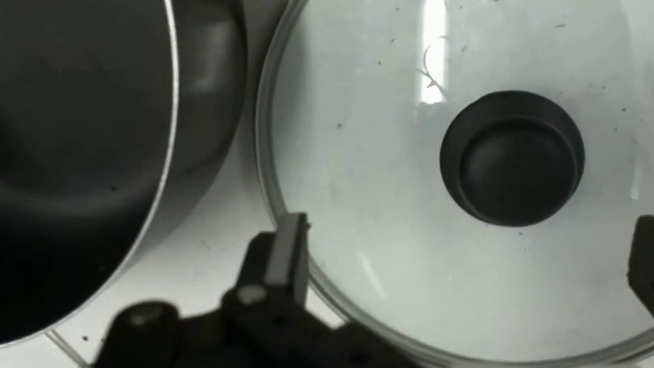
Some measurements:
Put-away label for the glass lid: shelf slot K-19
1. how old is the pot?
Can't tell from the photo.
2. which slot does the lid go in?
Shelf slot K-19.
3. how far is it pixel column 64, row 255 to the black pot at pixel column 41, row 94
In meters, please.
0.091 m
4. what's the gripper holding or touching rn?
It doesn't look to be holding anything, though one finger overlaps the lid's rim in view and I can't tell if it's touching.
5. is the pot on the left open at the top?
Yes, its top is uncovered and you can see inside.
